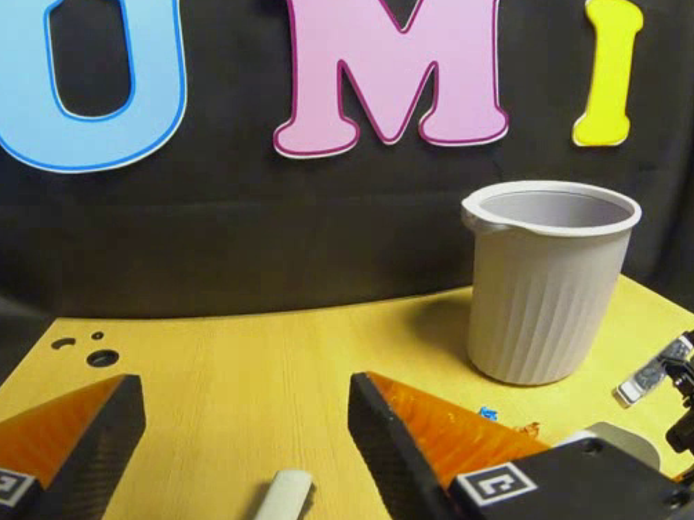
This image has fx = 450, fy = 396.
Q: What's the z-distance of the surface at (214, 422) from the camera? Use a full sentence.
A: The surface at (214, 422) lies at roughly 50.3cm from the camera.
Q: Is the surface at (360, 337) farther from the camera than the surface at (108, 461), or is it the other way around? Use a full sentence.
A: Between the surface at (360, 337) and the surface at (108, 461), the object deeper in the scene is the surface at (360, 337).
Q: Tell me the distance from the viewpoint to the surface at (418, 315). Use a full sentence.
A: The z-distance from the camera to the surface at (418, 315) is 75.5cm.
